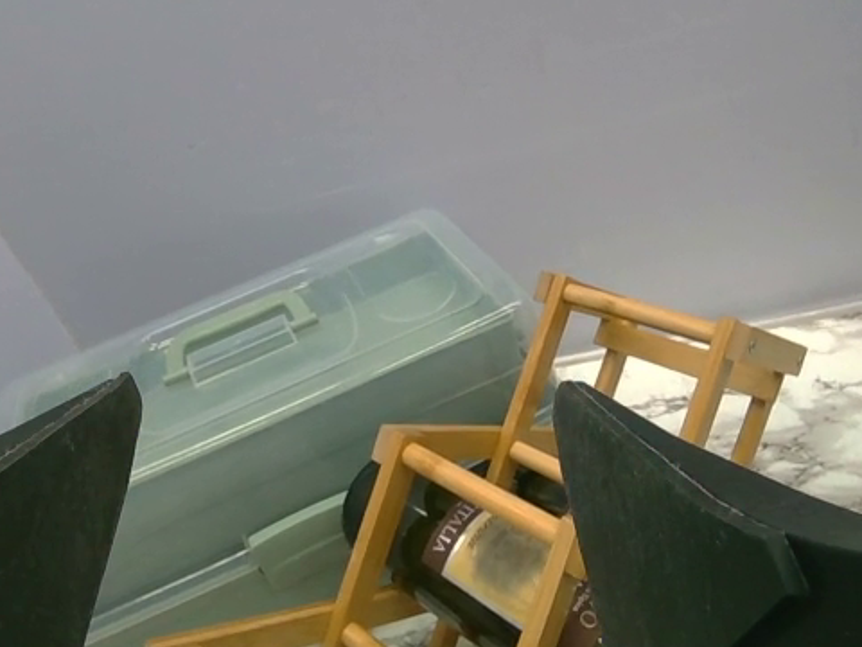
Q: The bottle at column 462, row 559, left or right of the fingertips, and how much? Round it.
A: Around 0.05 metres right.
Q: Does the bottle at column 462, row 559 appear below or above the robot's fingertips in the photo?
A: The bottle at column 462, row 559 appears below the robot's fingertips in the photo.
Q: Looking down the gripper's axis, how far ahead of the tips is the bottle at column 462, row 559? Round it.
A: That'd be 0.05 metres.
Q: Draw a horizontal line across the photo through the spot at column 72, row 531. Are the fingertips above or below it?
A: The fingertips appear above the spot at column 72, row 531 in the photo.
